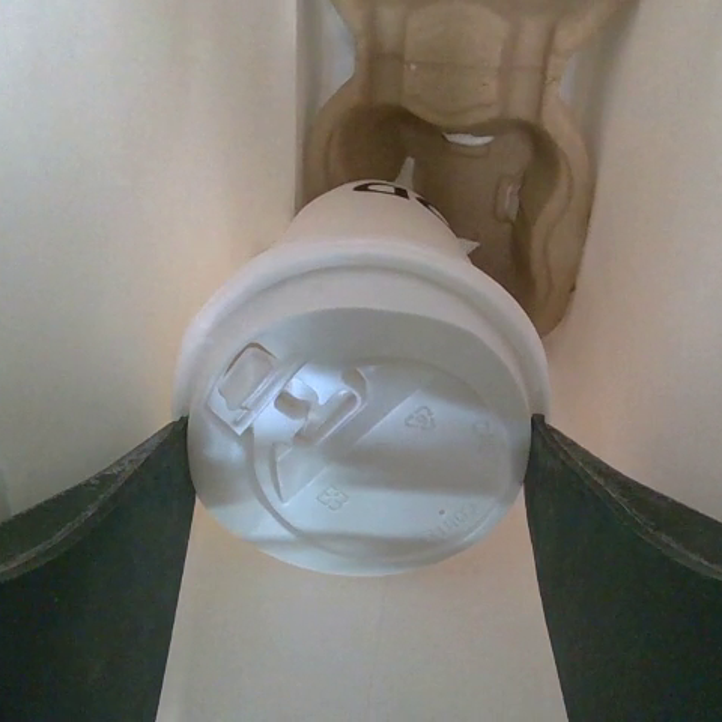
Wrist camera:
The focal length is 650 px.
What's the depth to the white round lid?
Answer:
14 cm
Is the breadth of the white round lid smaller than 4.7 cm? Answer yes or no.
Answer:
no
